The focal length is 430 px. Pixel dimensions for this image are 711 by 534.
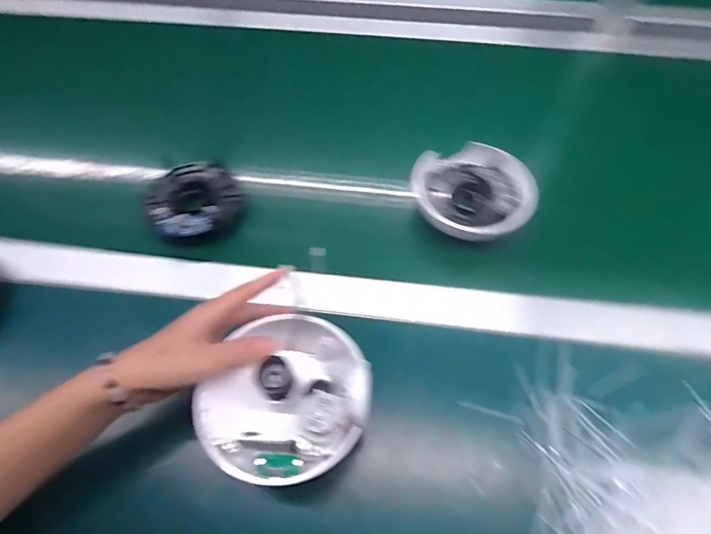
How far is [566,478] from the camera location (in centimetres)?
34.3

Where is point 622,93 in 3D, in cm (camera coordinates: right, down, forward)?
(40.7, -26.5, 64.7)

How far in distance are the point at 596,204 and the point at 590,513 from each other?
0.53 metres

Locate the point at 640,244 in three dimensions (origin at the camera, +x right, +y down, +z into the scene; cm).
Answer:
(45.9, -3.6, 68.8)

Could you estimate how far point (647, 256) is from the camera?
68.5 cm

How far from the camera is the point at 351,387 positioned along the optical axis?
29.3cm

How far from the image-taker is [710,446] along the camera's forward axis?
0.35 meters

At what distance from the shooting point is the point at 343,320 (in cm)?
40.4

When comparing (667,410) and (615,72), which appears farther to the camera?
(615,72)

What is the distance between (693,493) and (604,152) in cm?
52.4

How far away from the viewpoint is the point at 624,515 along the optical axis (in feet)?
1.07

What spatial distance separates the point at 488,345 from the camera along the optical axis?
0.40m

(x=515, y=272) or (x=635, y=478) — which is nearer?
(x=635, y=478)

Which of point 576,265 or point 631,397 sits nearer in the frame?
point 631,397

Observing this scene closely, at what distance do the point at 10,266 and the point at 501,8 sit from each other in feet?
2.45

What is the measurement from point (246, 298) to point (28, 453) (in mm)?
173

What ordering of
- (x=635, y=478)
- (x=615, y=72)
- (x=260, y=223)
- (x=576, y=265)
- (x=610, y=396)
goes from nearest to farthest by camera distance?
(x=635, y=478), (x=610, y=396), (x=260, y=223), (x=615, y=72), (x=576, y=265)

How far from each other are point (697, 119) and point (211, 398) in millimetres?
738

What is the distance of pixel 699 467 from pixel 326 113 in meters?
0.77

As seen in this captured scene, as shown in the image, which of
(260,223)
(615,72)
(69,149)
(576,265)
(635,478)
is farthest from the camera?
(69,149)

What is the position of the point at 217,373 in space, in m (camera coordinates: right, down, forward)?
(-0.101, 0.078, 0.317)

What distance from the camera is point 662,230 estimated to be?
67.2 centimetres

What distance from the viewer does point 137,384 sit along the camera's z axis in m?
0.30
